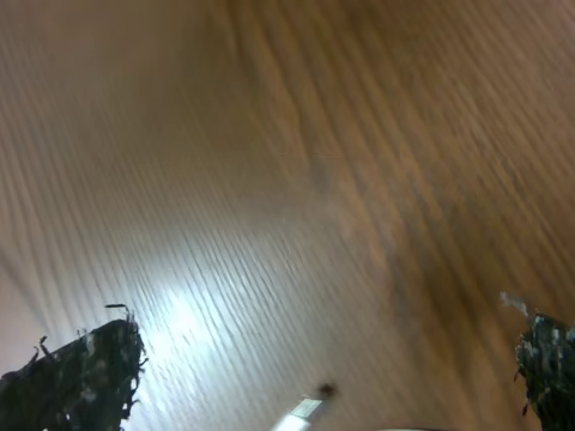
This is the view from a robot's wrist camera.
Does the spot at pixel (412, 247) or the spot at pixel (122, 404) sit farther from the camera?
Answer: spot at pixel (412, 247)
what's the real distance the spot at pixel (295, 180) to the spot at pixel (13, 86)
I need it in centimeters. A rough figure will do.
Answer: 21
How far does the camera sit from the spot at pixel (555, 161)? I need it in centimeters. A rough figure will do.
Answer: 19
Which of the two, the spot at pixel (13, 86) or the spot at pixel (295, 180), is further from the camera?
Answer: spot at pixel (13, 86)
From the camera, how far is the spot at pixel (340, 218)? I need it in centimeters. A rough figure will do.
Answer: 21
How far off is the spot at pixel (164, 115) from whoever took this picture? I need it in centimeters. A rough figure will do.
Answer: 24
